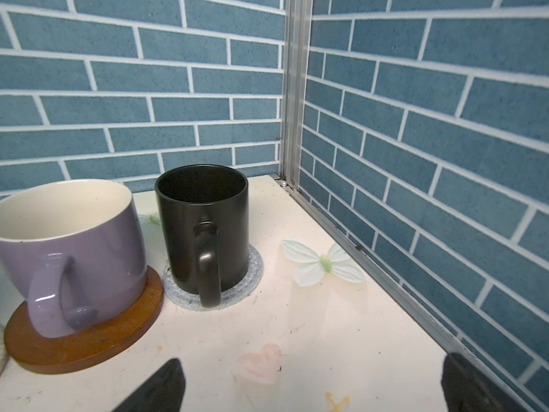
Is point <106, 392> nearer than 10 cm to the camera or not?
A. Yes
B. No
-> B
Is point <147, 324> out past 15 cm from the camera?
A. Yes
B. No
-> A
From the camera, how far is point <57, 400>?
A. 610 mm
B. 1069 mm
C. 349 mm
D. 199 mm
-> D
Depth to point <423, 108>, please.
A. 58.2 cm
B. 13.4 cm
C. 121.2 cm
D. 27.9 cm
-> D
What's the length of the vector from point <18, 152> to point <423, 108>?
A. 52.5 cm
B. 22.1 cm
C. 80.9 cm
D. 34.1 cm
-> A
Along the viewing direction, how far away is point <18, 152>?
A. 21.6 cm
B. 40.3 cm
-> B
